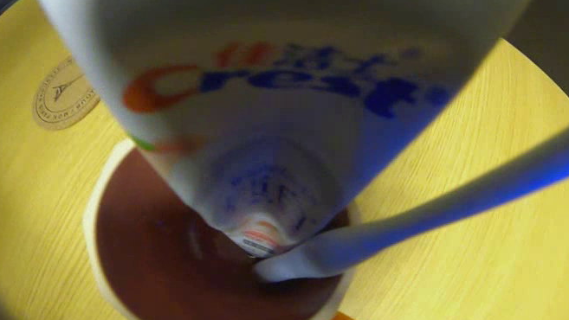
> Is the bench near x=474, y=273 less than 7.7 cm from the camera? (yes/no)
No
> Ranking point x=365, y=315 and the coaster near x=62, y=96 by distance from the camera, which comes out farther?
The coaster near x=62, y=96
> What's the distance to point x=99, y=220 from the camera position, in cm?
6.1 cm
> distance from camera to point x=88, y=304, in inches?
4.9 in
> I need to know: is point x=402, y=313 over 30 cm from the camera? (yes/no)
No
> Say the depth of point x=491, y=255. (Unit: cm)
14.7 cm
